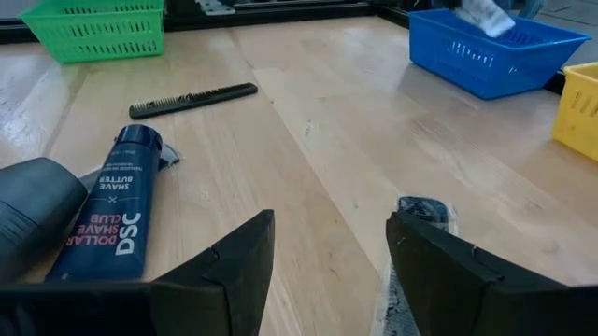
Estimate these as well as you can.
Question: Estimate how far from the lens point (x=10, y=133) is.
Answer: 10.1 inches.

Question: depth from camera for point (x=178, y=240)
Answer: 6.8 inches.

Question: Measure the straight-line distance from point (x=178, y=240) to point (x=208, y=203).
Answer: 1.2 inches.

Question: Is distance camera to point (x=166, y=170) smaller than 20 inches?
Answer: Yep.

Question: Depth estimate for point (x=548, y=125), please.
Answer: 10.9 inches.

